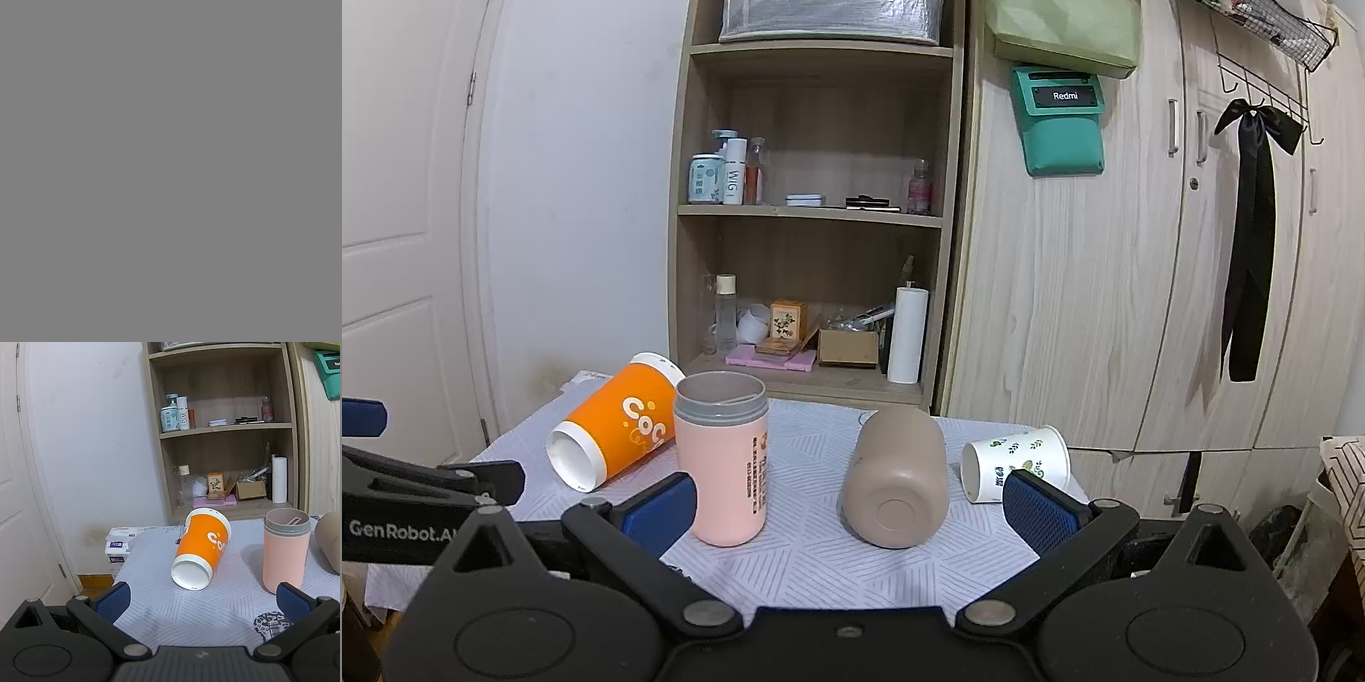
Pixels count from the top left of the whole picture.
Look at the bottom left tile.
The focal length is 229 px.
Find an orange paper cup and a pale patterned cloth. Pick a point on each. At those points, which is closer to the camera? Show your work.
Orange paper cup: pixel (202, 548), depth ≈ 34.1 cm
Pale patterned cloth: pixel (198, 617), depth ≈ 29.2 cm
Depths: 29.2 < 34.1
Closer to the camera: pale patterned cloth
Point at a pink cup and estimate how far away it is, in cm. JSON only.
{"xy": [286, 550], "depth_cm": 27.2}
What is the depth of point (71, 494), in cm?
120.5
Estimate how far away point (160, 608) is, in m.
0.313
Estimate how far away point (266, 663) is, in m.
0.053
